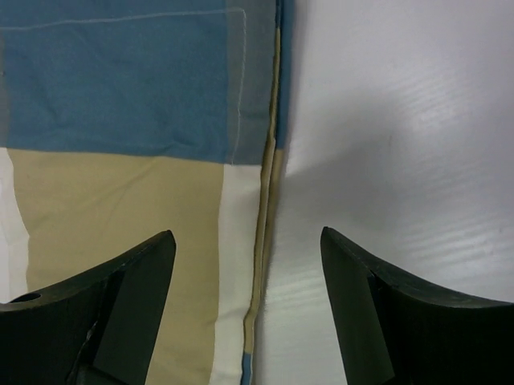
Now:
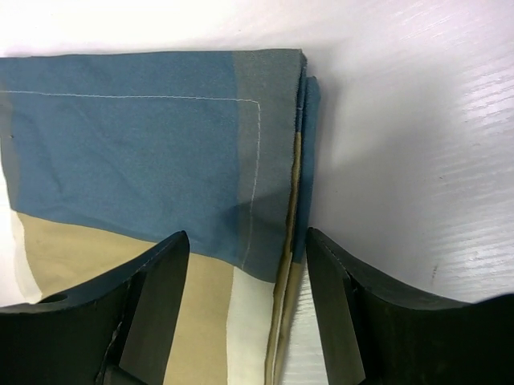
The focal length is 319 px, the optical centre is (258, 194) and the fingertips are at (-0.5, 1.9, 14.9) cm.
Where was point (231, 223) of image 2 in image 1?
[221, 126]
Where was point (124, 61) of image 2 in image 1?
out of view
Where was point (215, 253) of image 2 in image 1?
[207, 156]
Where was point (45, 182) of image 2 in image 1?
[39, 113]
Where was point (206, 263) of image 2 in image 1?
[199, 167]
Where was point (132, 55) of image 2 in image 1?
out of view
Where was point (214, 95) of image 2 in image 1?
[205, 7]
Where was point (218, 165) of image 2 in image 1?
[209, 72]
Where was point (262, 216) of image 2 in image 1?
[249, 108]
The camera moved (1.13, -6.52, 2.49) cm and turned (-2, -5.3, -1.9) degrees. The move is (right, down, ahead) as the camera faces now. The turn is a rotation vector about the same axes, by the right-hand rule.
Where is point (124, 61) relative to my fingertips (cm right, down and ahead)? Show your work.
Same point in image 1: out of view, so can't triangulate
Depth by eye: about 17.6 cm
Right of the camera: about -7.5 cm
Down from the camera: about -7.5 cm
Offset = (right, down, depth) - fingertips = (-7.5, -7.5, 17.6) - (-0.5, 1.9, 14.9) = (-7.0, -9.4, 2.7) cm
Between the fingers? no
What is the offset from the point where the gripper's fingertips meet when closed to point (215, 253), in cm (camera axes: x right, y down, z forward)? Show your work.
Same point in image 1: (207, 156)
Lens distortion: small
Without the rotation = (207, 156) rotated by (2, 5.3, 1.9) degrees = (238, 144)
Disparity in y = 144 - 253 = -109 px
Pixels from centre = 144 - 194 = -50 px
Depth = (focal length * move down - pixels from centre * move ahead) / disparity = (319 * (-6.52) - (-50) * 2.49) / (-109) = (-2079.88 - (-124.5)) / (-109) = -1955.38 / (-109) = 17.9 cm
Right of the camera = (x - centre x) * depth / focal length = (215 - 258) * 17.9 / 319 = -2.4 cm
Down from the camera = (y - centre y) * depth / focal length = (253 - 194) * 17.9 / 319 = 3.3 cm
Offset = (right, down, depth) - fingertips = (-2.4, 3.3, 17.9) - (-0.5, 1.9, 14.9) = (-1.9, 1.4, 3.0) cm
Between the fingers? no
